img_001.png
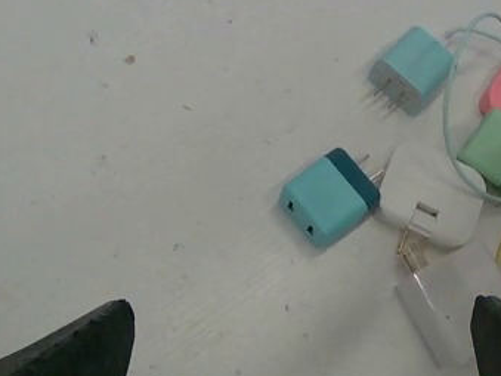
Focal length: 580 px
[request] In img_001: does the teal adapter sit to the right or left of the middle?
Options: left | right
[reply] right
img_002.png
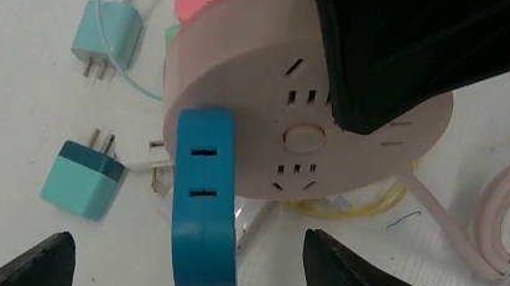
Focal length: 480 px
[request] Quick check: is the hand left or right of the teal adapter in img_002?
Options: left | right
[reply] right
